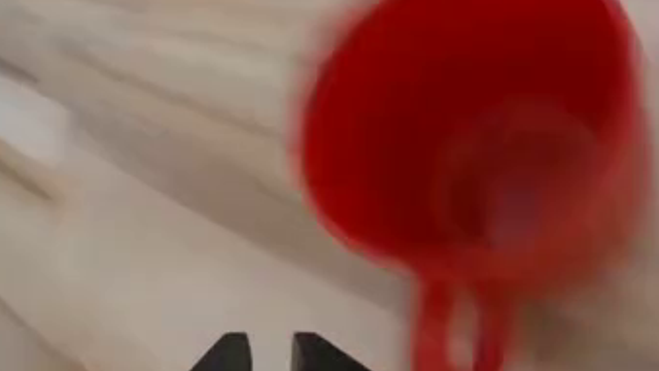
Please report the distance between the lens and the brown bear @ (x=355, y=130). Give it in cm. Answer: I can't tell, because I don't see any brown bear.
What distance is the red mug @ (x=479, y=127) from the camera at? Give it in cm. Answer: Looks like 25.1 centimeters.
